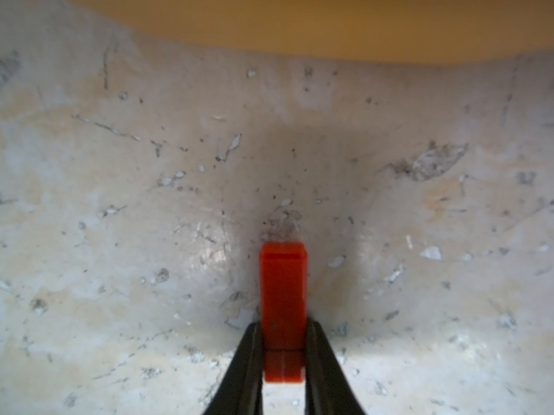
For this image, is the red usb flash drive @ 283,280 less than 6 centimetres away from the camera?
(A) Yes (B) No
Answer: (B)
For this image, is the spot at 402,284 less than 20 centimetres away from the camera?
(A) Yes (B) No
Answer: (A)
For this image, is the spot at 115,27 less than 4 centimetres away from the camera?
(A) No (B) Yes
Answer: (A)
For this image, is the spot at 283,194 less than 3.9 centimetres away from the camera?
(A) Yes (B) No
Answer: (B)
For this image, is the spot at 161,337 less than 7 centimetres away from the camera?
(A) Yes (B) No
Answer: (B)
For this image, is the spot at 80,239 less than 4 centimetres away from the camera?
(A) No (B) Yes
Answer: (A)
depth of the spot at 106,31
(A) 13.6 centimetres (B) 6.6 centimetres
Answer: (B)
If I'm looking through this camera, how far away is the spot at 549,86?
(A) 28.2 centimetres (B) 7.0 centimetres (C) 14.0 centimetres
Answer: (B)
